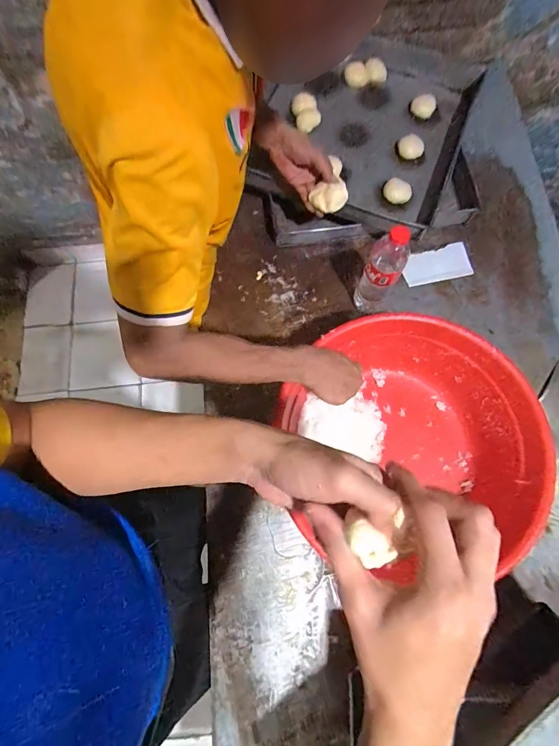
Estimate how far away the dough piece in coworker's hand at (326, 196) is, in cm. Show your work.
Endpoints: (308, 196), (348, 196)
Physical span ≈ 7.6 cm
Span in the image = 348 - 308 = 40 px
Focal length ≈ 370 px
Depth = focal length * physical span / span in the image = 370 * 7.6 / 40 = 70.3 cm
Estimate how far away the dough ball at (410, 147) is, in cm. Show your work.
Endpoints: (396, 147), (424, 147)
Physical span ≈ 6.2 cm
Span in the image = 424 - 396 = 28 px
Depth = focal length * physical span / span in the image = 370 * 6.2 / 28 = 81.9 cm
